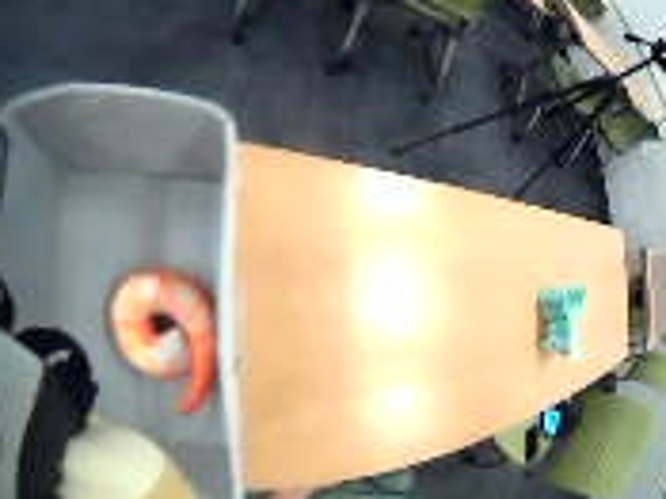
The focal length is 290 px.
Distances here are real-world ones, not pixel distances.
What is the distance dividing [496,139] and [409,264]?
5.083ft

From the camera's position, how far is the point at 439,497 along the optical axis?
47.05 inches

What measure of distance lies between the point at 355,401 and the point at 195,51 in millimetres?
1461

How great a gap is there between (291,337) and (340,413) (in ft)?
0.421

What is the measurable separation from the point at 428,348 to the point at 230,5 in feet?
5.681

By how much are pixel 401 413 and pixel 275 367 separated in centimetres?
19.9

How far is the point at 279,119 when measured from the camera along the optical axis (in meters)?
1.141

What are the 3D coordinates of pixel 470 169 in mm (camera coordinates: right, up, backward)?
(728, 427, -1398)

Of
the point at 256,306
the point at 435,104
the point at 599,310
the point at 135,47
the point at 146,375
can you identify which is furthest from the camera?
the point at 435,104

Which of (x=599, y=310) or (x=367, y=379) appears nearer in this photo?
(x=367, y=379)

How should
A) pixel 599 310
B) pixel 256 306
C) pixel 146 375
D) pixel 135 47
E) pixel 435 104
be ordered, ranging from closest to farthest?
pixel 146 375, pixel 256 306, pixel 599 310, pixel 135 47, pixel 435 104

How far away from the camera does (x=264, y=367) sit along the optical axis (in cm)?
34.4

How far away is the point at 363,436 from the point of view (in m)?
0.365

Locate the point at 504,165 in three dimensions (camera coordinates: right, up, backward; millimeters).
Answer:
(1006, 494, -1479)

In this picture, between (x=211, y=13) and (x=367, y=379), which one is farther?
(x=211, y=13)

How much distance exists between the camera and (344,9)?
54.16 inches

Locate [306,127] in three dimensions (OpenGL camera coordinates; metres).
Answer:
(-0.118, 0.521, -1.169)

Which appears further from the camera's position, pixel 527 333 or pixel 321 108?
pixel 321 108

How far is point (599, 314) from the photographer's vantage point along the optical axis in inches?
21.40

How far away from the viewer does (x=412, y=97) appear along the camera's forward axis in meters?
1.363

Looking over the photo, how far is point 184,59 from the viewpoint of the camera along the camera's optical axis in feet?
3.413

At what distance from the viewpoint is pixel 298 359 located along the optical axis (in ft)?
1.163

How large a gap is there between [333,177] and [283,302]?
0.192 meters
